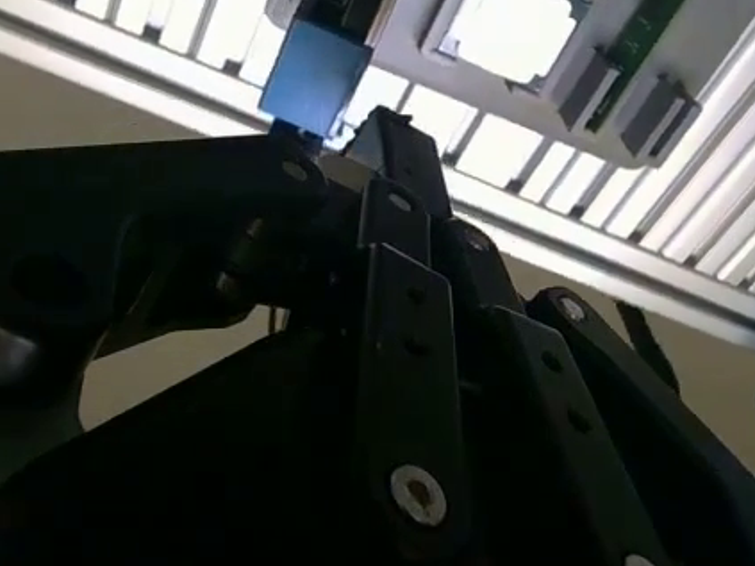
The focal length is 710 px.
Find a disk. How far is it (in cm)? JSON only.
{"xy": [313, 79], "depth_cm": 17.0}
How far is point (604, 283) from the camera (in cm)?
40.8
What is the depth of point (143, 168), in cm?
9.6
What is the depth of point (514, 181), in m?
0.374
